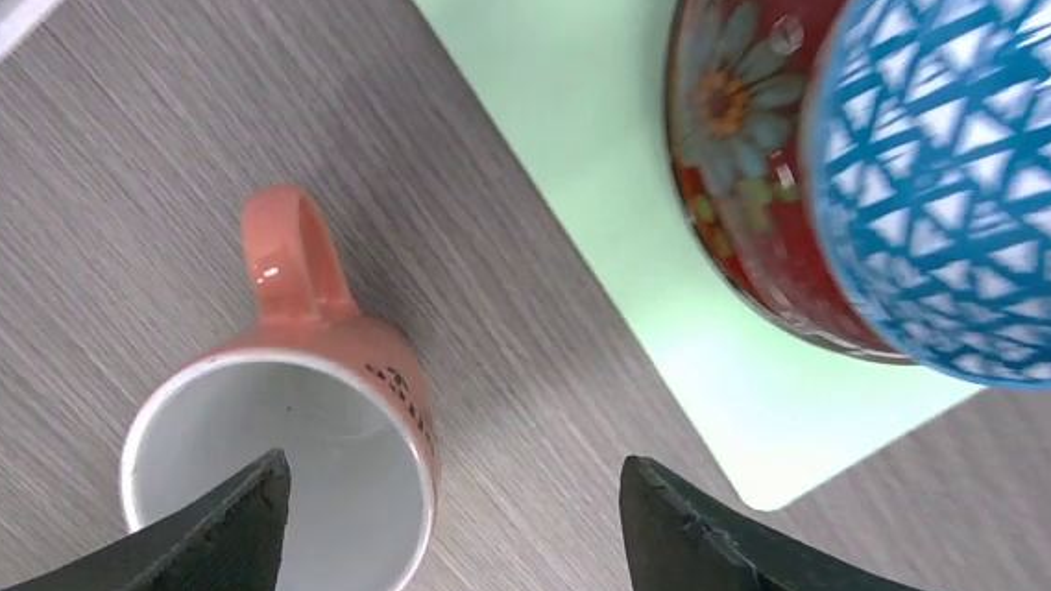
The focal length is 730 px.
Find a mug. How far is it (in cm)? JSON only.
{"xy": [348, 543], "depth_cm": 18.2}
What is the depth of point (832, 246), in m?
0.157
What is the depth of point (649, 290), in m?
0.227
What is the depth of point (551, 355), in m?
0.235
